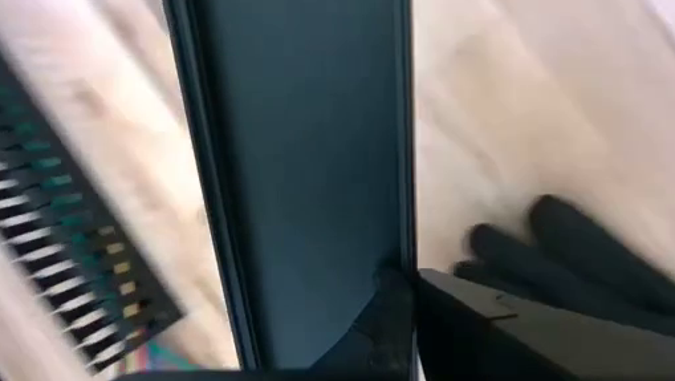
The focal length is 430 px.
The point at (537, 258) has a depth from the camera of 19 cm.
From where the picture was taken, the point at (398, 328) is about 7 cm away.
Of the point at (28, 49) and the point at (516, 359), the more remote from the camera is the point at (28, 49).
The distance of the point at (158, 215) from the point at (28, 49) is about 14 cm.
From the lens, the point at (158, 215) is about 30 cm away.
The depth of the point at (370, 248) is 11 cm.
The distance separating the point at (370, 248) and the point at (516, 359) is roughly 6 cm.
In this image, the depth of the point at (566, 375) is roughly 4 cm.
